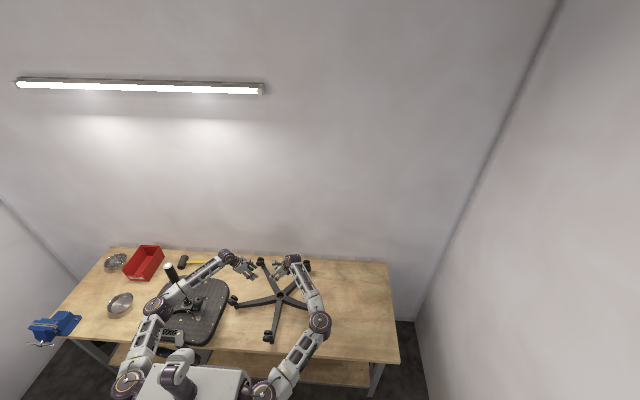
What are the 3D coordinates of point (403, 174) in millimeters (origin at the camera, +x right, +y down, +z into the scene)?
(482, -147, 1577)

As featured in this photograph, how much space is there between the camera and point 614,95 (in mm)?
817

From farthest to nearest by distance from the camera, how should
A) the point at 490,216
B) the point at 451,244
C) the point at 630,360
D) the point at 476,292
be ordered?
the point at 451,244, the point at 476,292, the point at 490,216, the point at 630,360

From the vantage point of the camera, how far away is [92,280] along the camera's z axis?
1.952 meters

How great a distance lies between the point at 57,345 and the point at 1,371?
40.8 cm

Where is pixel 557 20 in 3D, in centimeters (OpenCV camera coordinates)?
(91.2, -68.9, 104.8)

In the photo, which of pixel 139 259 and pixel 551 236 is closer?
pixel 551 236

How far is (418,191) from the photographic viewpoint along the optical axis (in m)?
1.646

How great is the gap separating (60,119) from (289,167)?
1.284 m

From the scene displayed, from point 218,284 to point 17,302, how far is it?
164.8 centimetres

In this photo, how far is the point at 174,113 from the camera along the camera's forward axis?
1438mm

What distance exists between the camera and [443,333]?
6.382 ft

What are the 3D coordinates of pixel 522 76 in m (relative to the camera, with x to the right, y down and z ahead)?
(0.897, -0.547, 1.209)

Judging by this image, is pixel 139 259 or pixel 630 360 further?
pixel 139 259

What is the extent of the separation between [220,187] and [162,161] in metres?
0.361

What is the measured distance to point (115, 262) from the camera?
6.720 feet

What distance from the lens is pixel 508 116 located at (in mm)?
1321

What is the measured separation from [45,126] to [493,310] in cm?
261.4

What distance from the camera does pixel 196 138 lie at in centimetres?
152.4

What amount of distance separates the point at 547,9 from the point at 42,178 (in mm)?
2866

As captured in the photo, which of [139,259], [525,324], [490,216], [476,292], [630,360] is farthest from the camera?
[139,259]

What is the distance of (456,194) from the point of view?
1640 millimetres

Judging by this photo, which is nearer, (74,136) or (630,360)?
(630,360)
